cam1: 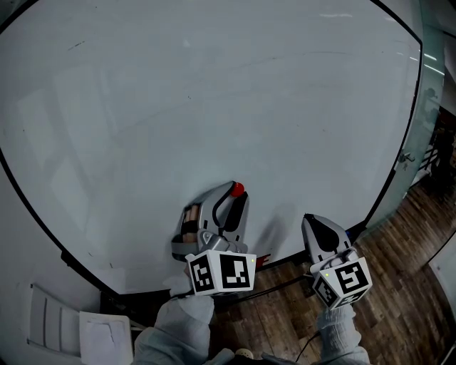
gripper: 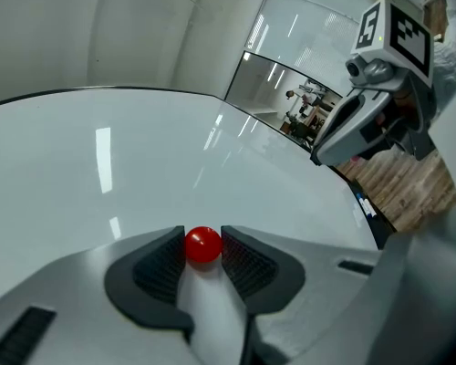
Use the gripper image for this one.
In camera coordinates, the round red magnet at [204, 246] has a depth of 103mm.
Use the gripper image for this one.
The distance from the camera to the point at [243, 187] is 206mm.
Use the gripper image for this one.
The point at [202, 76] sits 2001mm from the camera.
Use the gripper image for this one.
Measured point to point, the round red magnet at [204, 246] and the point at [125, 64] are 2472mm apart.
